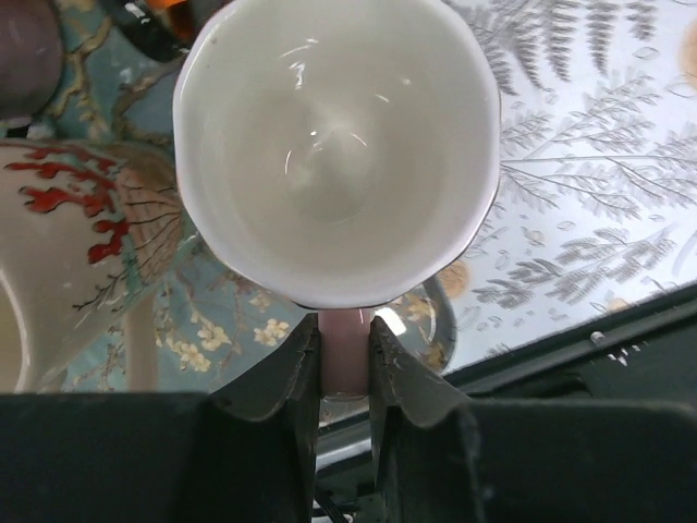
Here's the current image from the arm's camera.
From the mug at pixel column 337, row 141 to the surface at column 28, row 448 it is 11.9 cm.
Measured point to point, the surface at column 610, row 177 and the surface at column 471, row 178 are 16.0 cm apart.
From the lens, the surface at column 471, row 178 is about 10.9 cm away.
In this photo, of the mug at pixel column 337, row 141 and the surface at column 28, row 448, the one closer to the camera is the surface at column 28, row 448.
From the viewpoint of this photo, the surface at column 159, row 144 is 23.4 cm away.
Relative to the camera, the surface at column 212, row 170 sits at a depth of 11.1 cm.
Depth-wise, of the surface at column 265, row 228 and the surface at column 610, row 177, the nearer is the surface at column 265, row 228.
The distance from the camera to the surface at column 596, row 143 is 22.0 cm.
